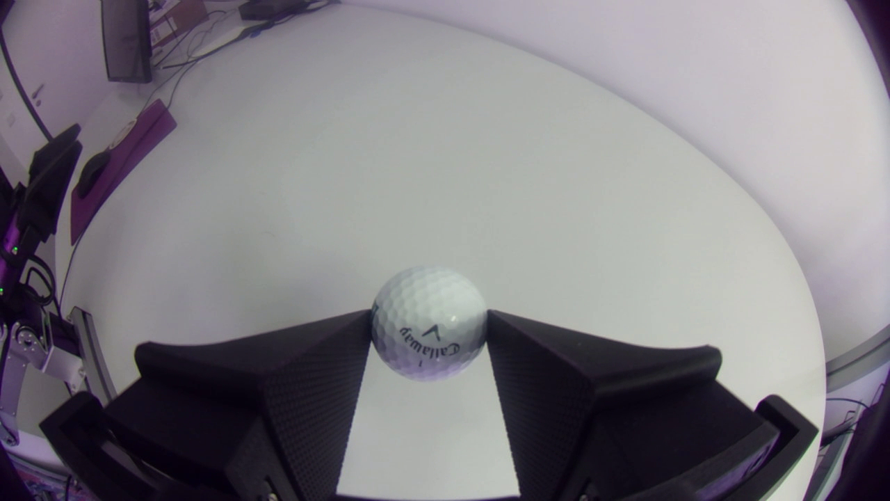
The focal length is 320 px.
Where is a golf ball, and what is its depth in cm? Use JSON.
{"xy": [429, 328], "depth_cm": 12.0}
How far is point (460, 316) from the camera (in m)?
0.12
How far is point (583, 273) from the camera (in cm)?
30.2
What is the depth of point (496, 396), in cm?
24.2
